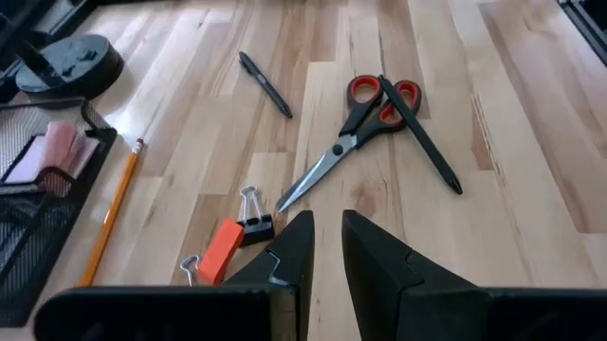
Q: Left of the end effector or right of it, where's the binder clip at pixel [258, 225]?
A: left
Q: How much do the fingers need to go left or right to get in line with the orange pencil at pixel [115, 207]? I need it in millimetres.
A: left by 192 millimetres
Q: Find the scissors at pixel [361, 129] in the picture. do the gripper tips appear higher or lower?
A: lower
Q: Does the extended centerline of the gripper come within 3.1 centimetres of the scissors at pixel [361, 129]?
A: nope
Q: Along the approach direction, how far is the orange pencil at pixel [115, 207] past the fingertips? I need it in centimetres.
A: 16.5 centimetres
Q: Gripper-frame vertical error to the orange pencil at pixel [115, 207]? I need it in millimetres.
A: down by 75 millimetres
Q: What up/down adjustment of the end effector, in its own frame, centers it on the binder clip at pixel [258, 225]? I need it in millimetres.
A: down by 72 millimetres
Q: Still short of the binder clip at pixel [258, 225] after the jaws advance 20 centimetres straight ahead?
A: nope
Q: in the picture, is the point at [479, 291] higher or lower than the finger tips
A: lower
